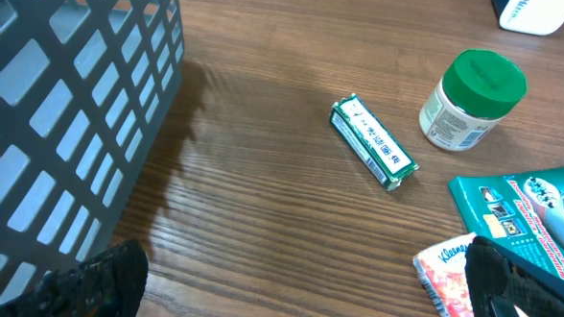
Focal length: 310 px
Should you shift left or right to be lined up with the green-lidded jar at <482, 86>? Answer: right
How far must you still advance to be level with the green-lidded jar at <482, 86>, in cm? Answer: 18.8
